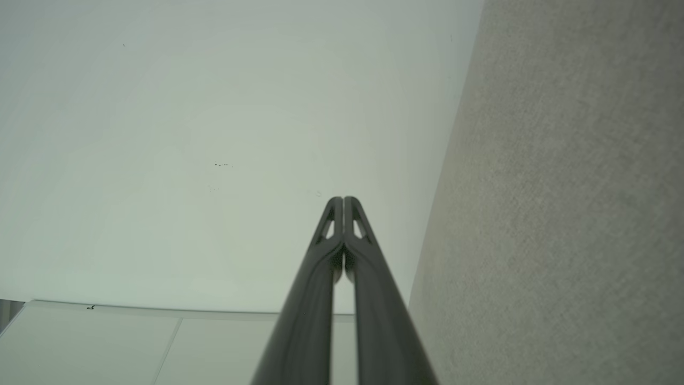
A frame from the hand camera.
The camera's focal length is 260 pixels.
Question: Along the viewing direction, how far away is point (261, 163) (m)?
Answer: 0.666 m, roughly.

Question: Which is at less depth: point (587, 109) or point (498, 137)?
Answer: Point (587, 109), I think.

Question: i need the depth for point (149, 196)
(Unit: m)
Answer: Approximately 0.724 m.

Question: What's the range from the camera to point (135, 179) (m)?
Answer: Somewhere near 0.696 m.

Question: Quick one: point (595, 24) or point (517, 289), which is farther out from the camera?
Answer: It's point (517, 289).

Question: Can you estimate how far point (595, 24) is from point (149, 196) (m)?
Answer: Approximately 0.908 m.

